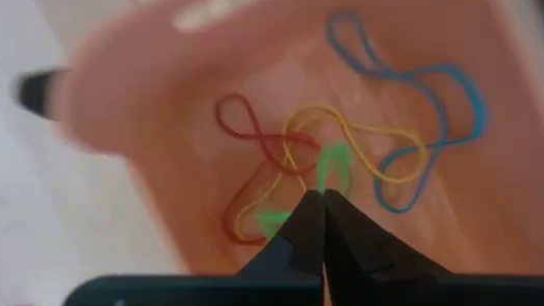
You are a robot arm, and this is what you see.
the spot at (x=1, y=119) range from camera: 19.1 centimeters
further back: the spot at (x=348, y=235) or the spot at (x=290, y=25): The spot at (x=290, y=25)
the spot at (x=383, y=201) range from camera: 17.6 centimeters
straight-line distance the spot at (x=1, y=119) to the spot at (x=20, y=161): 2.6 centimeters
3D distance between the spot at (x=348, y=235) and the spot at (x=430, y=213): 12.0 centimeters
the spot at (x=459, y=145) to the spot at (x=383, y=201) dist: 4.6 centimeters
